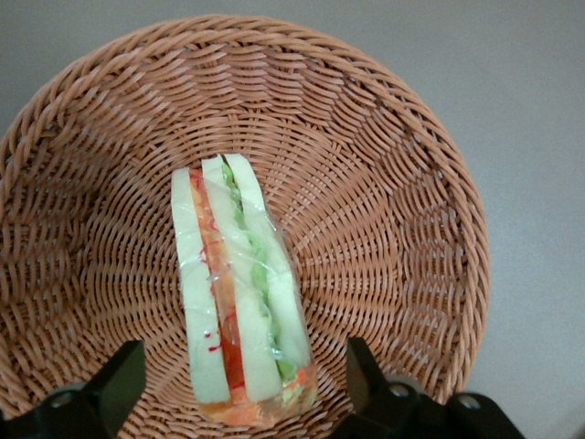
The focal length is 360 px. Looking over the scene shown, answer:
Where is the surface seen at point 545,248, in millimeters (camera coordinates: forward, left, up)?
(255, -181, -17)

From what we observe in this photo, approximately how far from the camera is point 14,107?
0.238m

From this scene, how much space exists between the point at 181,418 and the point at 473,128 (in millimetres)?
286

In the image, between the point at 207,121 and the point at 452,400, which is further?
the point at 207,121

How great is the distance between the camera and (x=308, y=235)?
23.6cm

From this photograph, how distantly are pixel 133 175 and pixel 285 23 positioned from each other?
0.133m

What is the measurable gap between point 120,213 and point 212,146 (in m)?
0.076

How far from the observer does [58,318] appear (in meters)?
0.226

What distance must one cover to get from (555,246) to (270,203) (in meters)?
0.208

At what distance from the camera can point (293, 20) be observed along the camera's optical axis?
0.774 ft

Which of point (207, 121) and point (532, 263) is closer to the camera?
point (207, 121)

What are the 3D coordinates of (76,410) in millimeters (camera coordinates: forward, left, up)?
(95, 59, -50)

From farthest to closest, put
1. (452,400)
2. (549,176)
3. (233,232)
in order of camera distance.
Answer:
(549,176)
(233,232)
(452,400)

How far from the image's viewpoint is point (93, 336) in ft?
0.783

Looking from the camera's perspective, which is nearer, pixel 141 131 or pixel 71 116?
pixel 71 116

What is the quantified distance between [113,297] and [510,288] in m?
0.280

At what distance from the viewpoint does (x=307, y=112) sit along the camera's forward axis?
0.736 ft

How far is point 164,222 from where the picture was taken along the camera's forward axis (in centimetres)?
23.4

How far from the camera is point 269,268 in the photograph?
15.9cm

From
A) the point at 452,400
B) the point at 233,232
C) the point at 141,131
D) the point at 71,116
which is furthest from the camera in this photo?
the point at 141,131

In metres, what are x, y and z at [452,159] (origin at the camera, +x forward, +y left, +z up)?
(0.196, -0.088, 0.036)

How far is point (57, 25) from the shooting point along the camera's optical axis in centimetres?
23.3

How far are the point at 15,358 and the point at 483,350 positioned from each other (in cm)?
30.9
